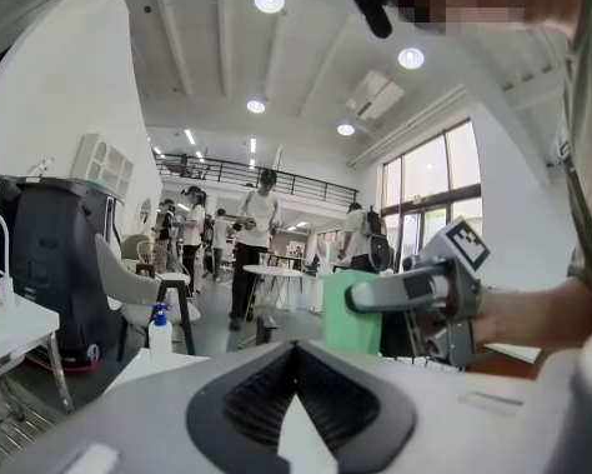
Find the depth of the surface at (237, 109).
That's 564.2 centimetres.
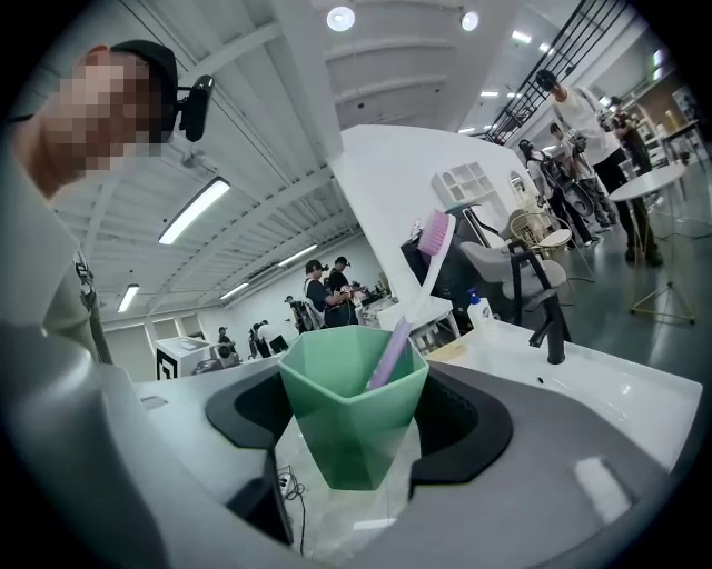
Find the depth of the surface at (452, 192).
That's 233.4 centimetres.
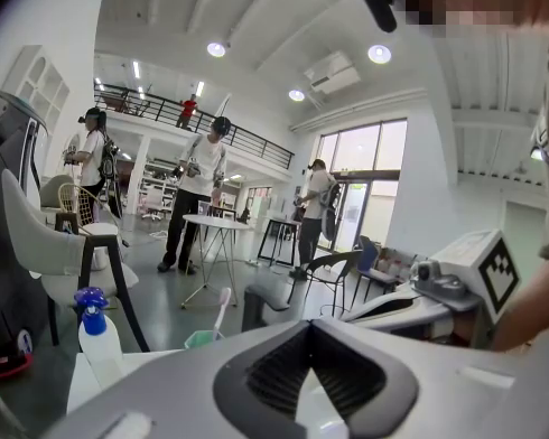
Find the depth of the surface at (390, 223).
That's 323.3 centimetres.
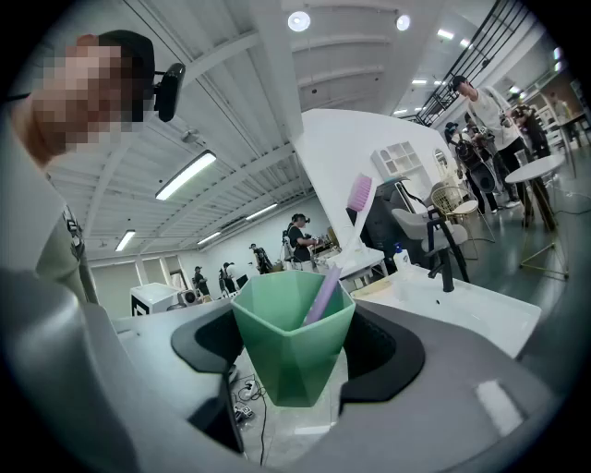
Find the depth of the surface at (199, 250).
That's 485.1 centimetres.
